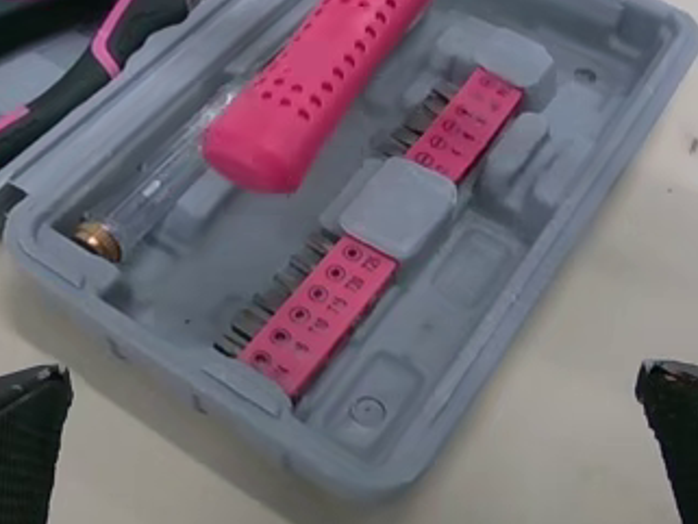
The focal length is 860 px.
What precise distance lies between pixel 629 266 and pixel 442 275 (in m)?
0.06

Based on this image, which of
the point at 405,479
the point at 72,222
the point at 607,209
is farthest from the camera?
the point at 607,209

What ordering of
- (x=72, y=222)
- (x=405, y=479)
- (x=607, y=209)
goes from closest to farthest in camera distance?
(x=405, y=479) → (x=72, y=222) → (x=607, y=209)

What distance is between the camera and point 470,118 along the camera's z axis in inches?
9.82

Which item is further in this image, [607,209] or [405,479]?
[607,209]

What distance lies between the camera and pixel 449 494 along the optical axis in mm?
199

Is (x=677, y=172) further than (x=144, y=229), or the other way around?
(x=677, y=172)

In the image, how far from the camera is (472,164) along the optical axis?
9.59 inches

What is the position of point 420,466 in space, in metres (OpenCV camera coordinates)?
(0.015, 0.043, 0.179)

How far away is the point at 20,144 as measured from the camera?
0.759 feet

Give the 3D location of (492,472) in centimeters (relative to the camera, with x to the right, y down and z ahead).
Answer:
(3.4, 5.0, 20.3)

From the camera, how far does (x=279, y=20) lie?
26.8 centimetres

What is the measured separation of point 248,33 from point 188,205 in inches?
2.43

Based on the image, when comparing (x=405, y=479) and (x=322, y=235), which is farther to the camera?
(x=322, y=235)

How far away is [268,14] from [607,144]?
0.350 feet

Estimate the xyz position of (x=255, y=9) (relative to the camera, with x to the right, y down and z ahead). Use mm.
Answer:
(-29, -76, 264)

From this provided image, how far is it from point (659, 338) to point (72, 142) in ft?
0.54

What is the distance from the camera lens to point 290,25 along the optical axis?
267mm

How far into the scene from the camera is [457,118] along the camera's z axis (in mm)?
249

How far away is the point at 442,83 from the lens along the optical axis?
0.883 ft

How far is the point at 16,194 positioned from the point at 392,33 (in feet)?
0.35

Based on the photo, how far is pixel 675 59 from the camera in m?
0.27

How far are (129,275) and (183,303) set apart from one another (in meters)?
0.02
